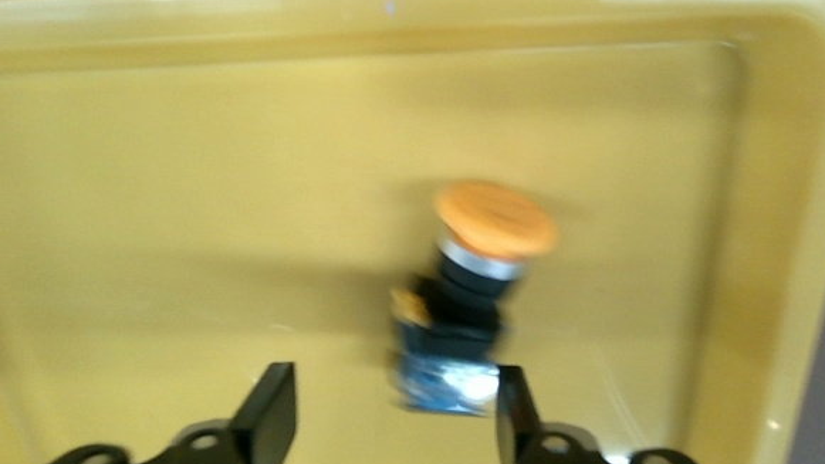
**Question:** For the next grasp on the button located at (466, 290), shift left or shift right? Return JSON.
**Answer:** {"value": "right"}

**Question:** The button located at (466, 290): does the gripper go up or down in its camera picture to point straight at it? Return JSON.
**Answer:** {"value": "up"}

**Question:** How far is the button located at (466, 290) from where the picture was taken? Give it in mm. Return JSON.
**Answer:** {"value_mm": 180}

